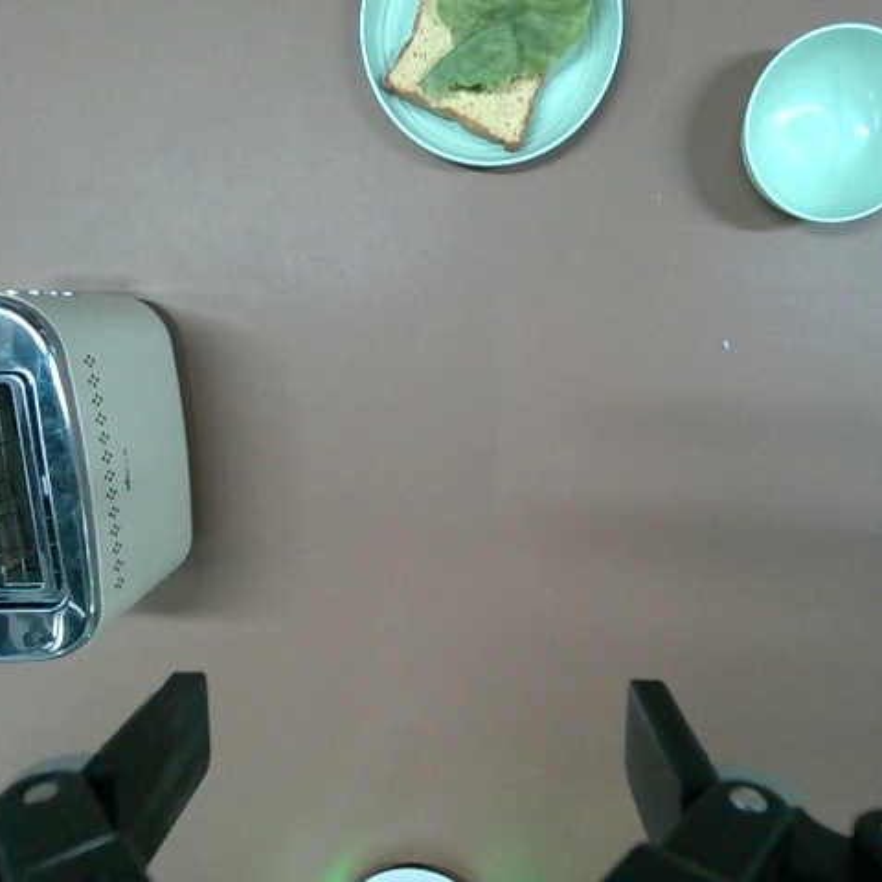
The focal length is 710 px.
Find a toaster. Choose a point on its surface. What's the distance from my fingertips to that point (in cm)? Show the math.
Where the fingertips would meet: pixel (418, 718), depth ≈ 16.4 cm
Toaster: pixel (50, 386), depth ≈ 45.1 cm
Forward = object depth - fingertip depth = 45.1 - 16.4 = 28.7 cm
Right of the fingertips ≈ -25.3 cm
Down from the fingertips ≈ -10.2 cm
Distance = √(forward² + right² + down²) = √(28.7² + (-25.3)² + (-10.2)²) = 39.6 cm
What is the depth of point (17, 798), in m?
0.105
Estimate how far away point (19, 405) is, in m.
0.455
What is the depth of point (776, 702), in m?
0.659
